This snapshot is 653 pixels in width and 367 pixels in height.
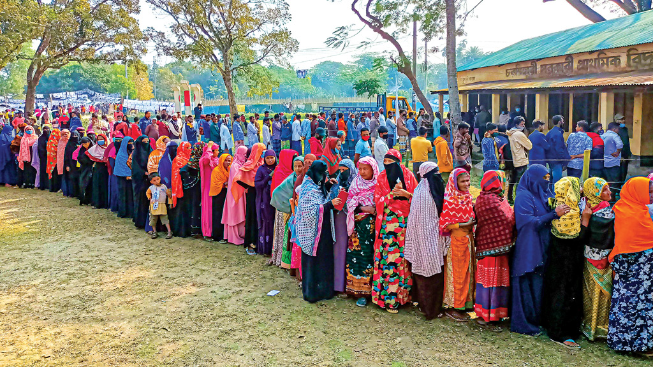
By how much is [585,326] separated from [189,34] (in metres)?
20.8

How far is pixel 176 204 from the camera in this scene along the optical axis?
746 centimetres

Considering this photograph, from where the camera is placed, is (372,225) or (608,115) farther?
(608,115)

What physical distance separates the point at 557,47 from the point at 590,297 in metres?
13.1

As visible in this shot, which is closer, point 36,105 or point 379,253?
point 379,253

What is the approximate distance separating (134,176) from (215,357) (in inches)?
186

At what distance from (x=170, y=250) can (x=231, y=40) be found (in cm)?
1666

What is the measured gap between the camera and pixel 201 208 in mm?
7340

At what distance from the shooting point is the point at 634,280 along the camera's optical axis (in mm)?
3746

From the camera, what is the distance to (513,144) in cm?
845

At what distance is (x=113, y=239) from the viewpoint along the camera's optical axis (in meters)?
7.60

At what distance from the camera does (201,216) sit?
290 inches

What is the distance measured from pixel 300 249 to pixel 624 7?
840 inches

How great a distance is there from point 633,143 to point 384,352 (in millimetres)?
11001

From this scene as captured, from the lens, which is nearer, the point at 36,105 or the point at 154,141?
the point at 154,141

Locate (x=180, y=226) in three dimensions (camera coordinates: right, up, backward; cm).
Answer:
(-211, -62, -755)

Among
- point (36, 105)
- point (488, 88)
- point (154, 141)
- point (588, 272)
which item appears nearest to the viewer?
point (588, 272)

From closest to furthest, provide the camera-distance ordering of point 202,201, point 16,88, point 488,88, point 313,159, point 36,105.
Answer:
point 313,159, point 202,201, point 488,88, point 36,105, point 16,88

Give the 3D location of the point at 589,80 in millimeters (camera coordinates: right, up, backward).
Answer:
(5951, 2330, -11867)

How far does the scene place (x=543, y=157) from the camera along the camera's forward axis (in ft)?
27.1

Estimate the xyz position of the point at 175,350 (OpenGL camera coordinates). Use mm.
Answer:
(-1208, -1335, -4184)

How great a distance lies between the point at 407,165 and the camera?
12883 millimetres

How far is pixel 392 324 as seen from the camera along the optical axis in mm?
4520
